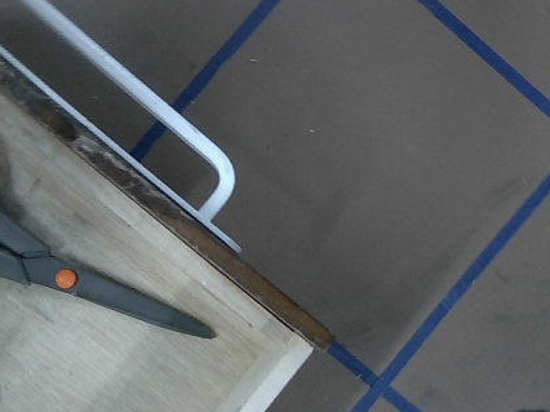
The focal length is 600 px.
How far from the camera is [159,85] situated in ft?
1.402

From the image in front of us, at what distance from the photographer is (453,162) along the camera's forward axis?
0.436 metres

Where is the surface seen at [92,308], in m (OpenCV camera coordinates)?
(-0.095, 0.053, 0.313)

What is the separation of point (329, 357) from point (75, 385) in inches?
7.57

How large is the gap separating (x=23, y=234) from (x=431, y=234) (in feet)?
0.905

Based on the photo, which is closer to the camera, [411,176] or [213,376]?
[213,376]

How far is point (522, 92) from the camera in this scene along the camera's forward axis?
437 millimetres

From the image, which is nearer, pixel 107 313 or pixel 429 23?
pixel 107 313

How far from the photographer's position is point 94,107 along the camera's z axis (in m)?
0.426

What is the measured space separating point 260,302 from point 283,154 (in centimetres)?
18.5

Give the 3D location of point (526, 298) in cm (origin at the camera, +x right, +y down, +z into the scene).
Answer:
(18.6, 6.9, 44.1)

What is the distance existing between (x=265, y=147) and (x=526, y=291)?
0.220 meters

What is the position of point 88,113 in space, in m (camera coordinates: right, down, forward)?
(-0.132, -0.066, 0.426)

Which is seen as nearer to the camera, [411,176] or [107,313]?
[107,313]

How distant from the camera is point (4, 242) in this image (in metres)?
0.302

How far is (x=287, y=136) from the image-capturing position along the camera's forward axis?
0.432 meters

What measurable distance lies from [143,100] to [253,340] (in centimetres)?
13.4

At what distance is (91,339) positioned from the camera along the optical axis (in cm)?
31.2

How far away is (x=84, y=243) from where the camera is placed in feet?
1.033

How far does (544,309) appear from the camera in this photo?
0.442m

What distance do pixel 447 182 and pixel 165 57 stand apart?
222mm
